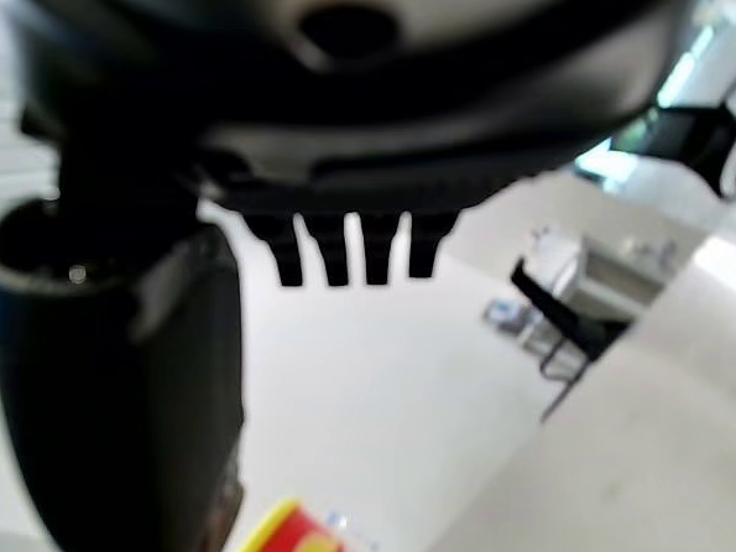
estimated depth of the spot at pixel x=361, y=412 ... 938 mm
the spot at pixel x=243, y=204 camera depth ... 62 mm
shallower of the spot at pixel x=424, y=405 and the spot at pixel x=10, y=404 ... The spot at pixel x=10, y=404
spatial distance the spot at pixel x=361, y=412 to the spot at pixel x=243, y=204 ... 947 mm
direct distance the spot at pixel x=179, y=284–the spot at pixel x=10, y=404 ... 33 mm
Euclidean distance the spot at pixel x=168, y=276 to the spot at pixel x=103, y=265 ... 10 mm
the spot at pixel x=179, y=284 distance from viewpoint ... 67 mm
